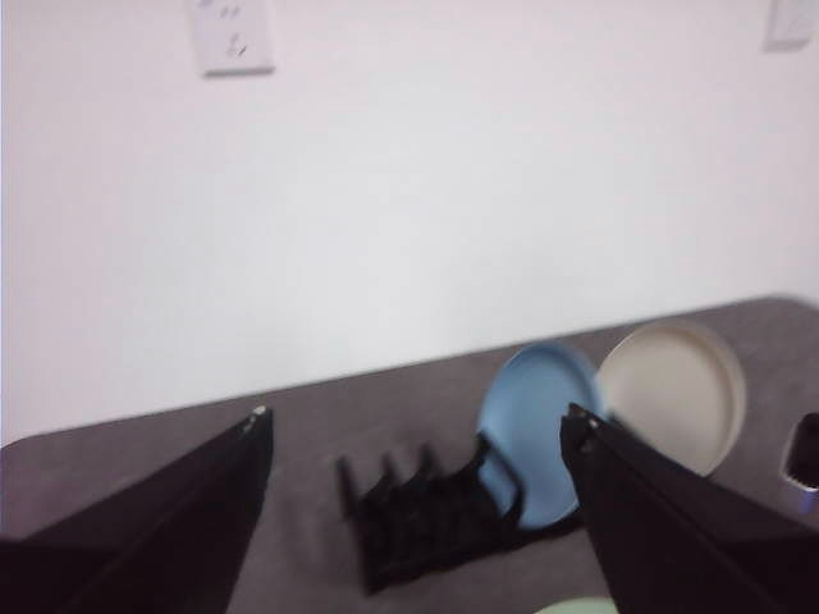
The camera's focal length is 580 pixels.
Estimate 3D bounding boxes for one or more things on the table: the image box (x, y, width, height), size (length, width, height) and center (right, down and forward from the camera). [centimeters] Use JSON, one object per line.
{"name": "black object", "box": [337, 432, 240, 160], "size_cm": [22.9, 13.1, 6.4], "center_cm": [4.4, 21.1, 63.7]}

